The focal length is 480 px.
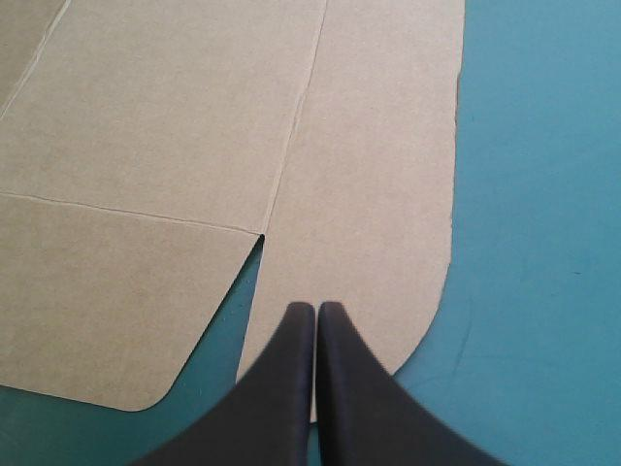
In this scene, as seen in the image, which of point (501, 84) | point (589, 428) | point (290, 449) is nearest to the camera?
point (290, 449)

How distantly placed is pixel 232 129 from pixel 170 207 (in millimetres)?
59

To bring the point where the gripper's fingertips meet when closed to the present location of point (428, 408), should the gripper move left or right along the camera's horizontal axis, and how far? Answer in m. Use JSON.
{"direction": "right", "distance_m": 0.051}

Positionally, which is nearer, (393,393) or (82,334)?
(393,393)

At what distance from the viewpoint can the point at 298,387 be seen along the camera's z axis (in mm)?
80

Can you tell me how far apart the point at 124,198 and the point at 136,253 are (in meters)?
0.035

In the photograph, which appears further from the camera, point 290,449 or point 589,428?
point 589,428

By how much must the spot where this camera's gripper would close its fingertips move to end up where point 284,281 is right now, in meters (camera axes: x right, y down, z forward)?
(-0.014, 0.003, 0.117)

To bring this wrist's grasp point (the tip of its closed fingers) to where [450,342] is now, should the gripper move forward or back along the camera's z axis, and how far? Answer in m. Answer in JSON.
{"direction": "forward", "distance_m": 0.103}

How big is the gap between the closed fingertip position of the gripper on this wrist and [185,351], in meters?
0.123

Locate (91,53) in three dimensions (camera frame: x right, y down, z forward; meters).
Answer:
(-0.141, -0.101, 0.314)

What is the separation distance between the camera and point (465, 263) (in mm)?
241

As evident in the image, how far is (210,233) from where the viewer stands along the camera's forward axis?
252 millimetres

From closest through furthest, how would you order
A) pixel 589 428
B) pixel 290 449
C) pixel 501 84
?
1. pixel 290 449
2. pixel 589 428
3. pixel 501 84

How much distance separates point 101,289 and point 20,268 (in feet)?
0.149

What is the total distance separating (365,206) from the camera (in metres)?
0.256

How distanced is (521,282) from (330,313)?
161 millimetres

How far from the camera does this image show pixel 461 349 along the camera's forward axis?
22.4 cm

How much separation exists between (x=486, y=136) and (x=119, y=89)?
8.73 inches

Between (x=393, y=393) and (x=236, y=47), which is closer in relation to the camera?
(x=393, y=393)

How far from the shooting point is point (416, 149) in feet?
0.887

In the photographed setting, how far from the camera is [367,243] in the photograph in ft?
0.811

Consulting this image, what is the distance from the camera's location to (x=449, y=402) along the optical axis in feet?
0.702

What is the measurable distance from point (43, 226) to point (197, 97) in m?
0.113

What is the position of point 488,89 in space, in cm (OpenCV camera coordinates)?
(10.7, -7.2, 28.9)

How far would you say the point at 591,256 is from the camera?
0.788ft

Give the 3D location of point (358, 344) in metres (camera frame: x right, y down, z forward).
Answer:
(0.010, 0.027, 0.096)
